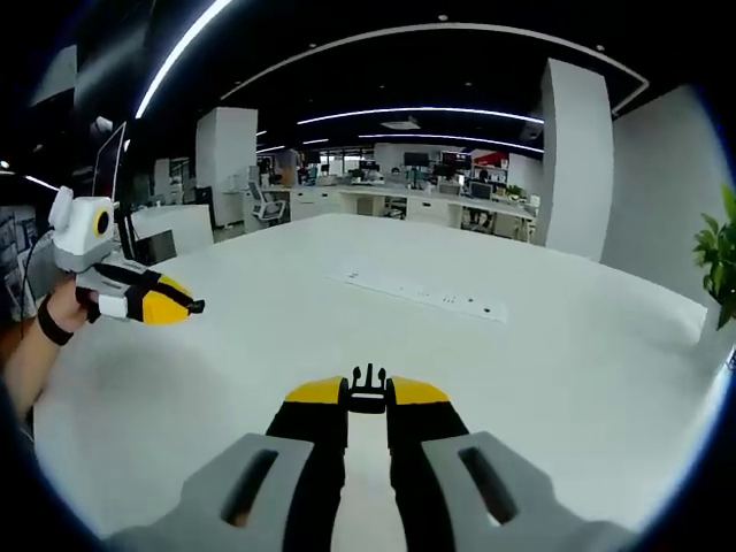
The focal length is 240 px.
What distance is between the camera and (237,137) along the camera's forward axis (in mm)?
3607

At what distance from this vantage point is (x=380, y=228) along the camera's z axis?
2.517ft

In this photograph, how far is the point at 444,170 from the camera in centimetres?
323.3

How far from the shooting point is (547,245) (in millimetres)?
1546

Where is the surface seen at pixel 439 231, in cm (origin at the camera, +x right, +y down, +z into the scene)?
(23.9, -14.3, 76.2)

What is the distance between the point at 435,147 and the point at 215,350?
501.7 cm

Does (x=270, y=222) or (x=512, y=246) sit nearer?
(x=512, y=246)

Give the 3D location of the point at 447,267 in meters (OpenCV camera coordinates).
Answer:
(0.162, -0.016, 0.466)

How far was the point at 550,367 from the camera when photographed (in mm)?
197

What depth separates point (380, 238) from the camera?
652 mm

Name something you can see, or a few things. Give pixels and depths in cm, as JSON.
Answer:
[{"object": "power strip", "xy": [420, 290], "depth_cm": 37.0}]

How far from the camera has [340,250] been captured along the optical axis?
543mm

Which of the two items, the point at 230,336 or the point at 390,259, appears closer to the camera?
the point at 230,336

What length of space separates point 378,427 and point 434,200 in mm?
1902

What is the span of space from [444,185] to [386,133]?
2.329 m

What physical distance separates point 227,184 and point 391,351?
4.714 metres

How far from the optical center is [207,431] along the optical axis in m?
0.130

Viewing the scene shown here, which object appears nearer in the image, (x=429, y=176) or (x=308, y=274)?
(x=308, y=274)
